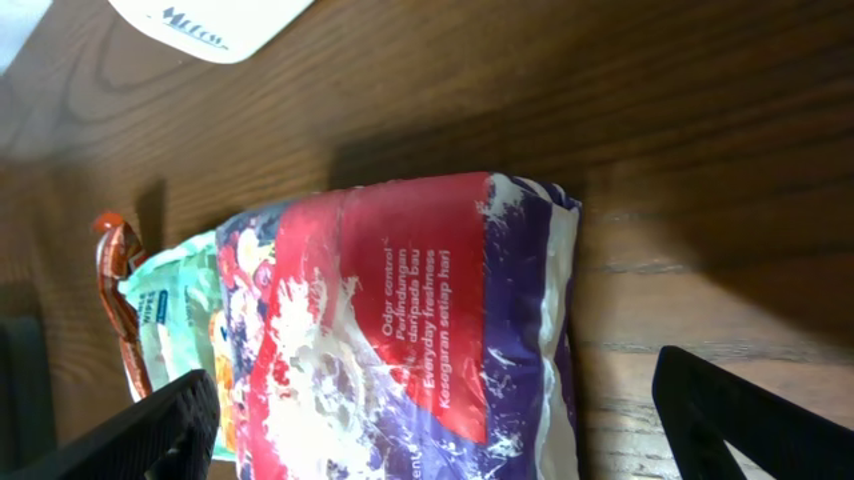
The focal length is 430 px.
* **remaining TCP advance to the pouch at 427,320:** 1.6 cm
